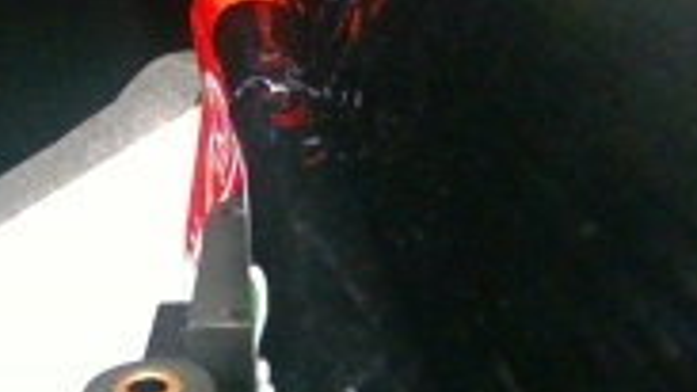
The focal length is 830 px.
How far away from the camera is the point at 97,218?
18.81 inches

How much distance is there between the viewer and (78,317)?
417 millimetres

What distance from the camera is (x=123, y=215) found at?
1.570ft

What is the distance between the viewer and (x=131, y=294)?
428 millimetres

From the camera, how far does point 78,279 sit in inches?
17.26
